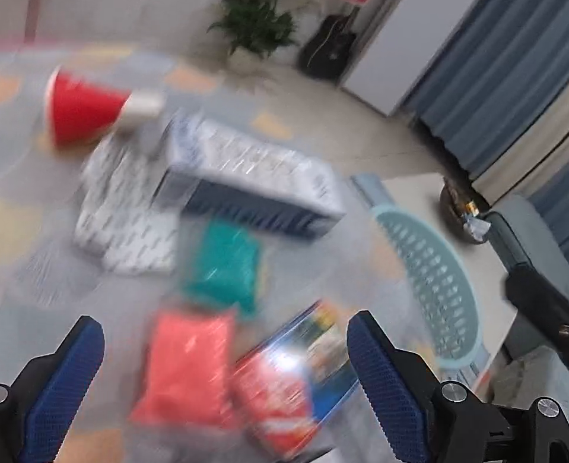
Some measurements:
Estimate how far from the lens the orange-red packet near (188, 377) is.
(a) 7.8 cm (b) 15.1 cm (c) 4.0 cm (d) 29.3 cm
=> b
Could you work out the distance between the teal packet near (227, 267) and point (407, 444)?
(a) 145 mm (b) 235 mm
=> a
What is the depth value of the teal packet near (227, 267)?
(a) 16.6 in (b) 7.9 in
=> b
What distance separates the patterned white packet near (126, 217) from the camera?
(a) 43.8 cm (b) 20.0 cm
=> b
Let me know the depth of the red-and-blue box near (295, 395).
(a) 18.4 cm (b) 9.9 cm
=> a
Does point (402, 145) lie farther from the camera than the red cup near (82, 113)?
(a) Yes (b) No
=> a
